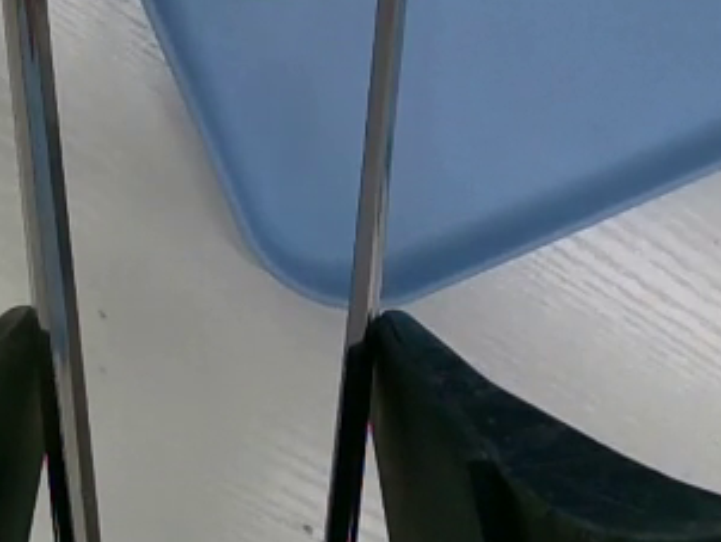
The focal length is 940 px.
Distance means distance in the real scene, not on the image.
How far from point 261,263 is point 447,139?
0.06 meters

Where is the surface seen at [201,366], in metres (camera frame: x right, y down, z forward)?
(-0.043, 0.025, 0.248)

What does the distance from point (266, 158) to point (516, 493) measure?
0.17 m

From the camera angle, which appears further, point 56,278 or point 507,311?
point 507,311

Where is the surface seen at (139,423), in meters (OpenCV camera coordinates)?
(-0.060, 0.041, 0.248)

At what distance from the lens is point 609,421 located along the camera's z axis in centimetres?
26.8

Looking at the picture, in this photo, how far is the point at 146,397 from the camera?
247 mm

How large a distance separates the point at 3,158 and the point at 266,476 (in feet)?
0.36

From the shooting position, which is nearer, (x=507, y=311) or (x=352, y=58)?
(x=352, y=58)

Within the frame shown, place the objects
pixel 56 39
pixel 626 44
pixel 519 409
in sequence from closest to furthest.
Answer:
1. pixel 519 409
2. pixel 56 39
3. pixel 626 44

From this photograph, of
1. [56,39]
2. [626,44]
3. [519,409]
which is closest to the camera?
[519,409]

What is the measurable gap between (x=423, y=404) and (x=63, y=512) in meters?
0.17

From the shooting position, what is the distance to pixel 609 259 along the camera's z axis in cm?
26.0

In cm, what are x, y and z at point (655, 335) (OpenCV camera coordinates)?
(7.9, 1.7, 26.6)

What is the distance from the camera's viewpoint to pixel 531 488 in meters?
0.08

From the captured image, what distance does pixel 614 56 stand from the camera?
0.813 ft

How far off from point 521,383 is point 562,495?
0.613 ft

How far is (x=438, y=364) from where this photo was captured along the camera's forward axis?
0.388 ft

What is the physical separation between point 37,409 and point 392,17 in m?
0.14

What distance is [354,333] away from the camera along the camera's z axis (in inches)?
9.90

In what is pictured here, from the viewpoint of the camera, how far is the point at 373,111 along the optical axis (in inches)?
9.50

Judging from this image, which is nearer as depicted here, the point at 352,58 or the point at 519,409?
the point at 519,409

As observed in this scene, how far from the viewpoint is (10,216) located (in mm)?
233
